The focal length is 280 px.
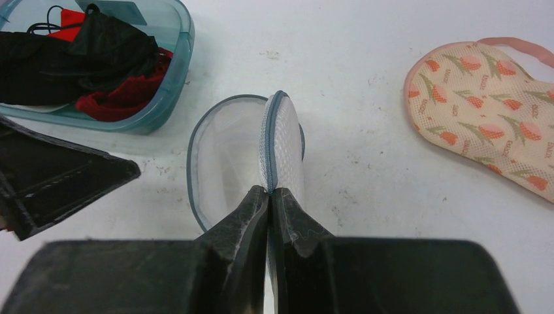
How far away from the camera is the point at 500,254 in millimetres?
365

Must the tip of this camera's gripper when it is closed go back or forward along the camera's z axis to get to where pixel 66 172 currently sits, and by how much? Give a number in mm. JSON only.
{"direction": "forward", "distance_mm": 43}

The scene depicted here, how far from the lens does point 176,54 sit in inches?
16.61

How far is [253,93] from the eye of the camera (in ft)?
1.571

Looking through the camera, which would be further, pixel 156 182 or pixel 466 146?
pixel 156 182

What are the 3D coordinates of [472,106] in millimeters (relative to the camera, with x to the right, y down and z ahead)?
(281, -71, 400)

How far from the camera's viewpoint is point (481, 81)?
40.7 cm

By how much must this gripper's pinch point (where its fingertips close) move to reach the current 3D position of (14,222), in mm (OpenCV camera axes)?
(-153, 21, 19)

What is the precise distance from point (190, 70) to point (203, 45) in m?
0.058

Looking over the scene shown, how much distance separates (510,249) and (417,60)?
307 mm

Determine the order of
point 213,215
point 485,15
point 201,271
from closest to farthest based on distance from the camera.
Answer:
point 201,271
point 213,215
point 485,15

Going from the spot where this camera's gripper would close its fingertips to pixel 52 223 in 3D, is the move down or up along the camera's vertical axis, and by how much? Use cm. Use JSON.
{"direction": "down", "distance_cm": 2.6}

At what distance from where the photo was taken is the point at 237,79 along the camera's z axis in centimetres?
49.4

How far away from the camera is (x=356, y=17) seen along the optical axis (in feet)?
1.673

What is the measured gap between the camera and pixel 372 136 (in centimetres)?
43.5

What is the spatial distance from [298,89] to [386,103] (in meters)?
0.142

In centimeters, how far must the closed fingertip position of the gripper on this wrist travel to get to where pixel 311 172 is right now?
28.4

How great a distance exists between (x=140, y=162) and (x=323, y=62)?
0.348 meters

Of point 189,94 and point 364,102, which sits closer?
point 364,102

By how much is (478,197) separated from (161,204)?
18.14 inches

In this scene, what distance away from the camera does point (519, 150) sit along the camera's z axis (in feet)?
1.202

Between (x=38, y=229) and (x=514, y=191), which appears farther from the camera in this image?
(x=514, y=191)

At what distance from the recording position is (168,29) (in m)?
0.498

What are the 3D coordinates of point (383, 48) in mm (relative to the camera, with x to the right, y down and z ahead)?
(186, -186, 484)

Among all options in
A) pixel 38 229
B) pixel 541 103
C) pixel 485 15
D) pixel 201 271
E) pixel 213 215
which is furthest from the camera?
pixel 485 15

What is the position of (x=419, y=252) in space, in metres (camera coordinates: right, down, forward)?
(0.017, 0.011, 0.033)

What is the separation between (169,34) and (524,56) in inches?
23.11
